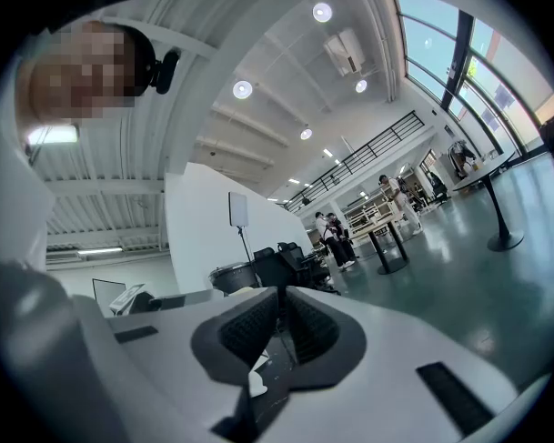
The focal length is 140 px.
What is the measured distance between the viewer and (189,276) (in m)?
1.30

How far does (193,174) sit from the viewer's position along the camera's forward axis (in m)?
2.68

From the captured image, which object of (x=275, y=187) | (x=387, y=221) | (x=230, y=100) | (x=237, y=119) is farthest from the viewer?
(x=275, y=187)

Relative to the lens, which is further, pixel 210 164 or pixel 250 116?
pixel 210 164

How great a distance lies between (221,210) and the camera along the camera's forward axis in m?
2.65

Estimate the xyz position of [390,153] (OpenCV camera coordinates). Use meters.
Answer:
(4.243, -2.562, 3.923)

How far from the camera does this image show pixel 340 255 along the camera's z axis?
3.38 metres

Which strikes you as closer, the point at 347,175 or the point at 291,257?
the point at 291,257

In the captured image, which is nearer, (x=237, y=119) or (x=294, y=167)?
(x=237, y=119)

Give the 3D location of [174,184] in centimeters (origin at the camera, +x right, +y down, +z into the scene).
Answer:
(-135.2, -48.7, 154.1)

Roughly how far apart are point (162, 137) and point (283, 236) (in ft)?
10.44

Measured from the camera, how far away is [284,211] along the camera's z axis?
4.46 meters

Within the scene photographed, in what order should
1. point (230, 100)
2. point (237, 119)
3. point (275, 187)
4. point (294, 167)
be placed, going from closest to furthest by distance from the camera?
point (230, 100)
point (237, 119)
point (294, 167)
point (275, 187)

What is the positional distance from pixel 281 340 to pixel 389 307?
1249mm

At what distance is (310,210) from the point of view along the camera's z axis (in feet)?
22.48

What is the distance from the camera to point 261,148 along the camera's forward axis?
6.64 meters

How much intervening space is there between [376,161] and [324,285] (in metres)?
4.98

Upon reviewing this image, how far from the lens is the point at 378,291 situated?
4.623 ft

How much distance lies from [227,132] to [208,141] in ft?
2.99

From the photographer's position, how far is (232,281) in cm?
162.9

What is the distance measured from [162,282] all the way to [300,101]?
822.2 centimetres

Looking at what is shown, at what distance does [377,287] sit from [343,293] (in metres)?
0.56

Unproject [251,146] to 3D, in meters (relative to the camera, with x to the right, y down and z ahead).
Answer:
(-1.283, -3.717, 6.314)
